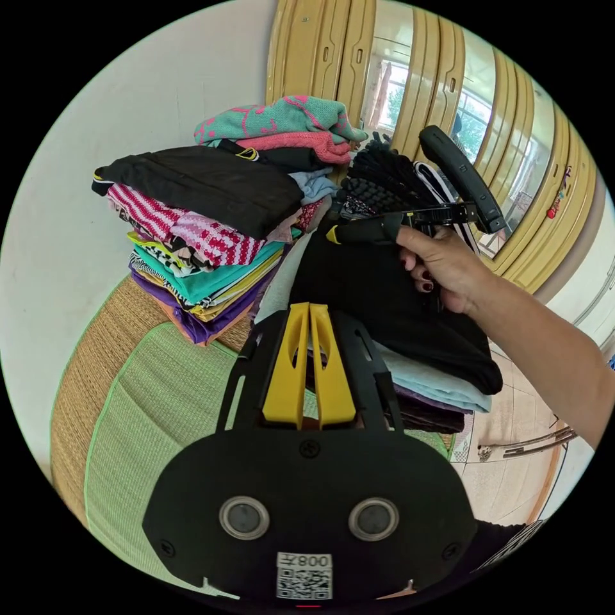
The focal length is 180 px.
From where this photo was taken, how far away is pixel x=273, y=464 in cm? 4.2
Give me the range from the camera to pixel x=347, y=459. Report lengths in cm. 4.4
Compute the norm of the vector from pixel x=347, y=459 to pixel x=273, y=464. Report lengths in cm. 2.2
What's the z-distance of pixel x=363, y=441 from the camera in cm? 4.8
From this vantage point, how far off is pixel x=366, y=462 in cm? 4.2
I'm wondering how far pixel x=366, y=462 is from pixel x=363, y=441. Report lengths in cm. 0.7
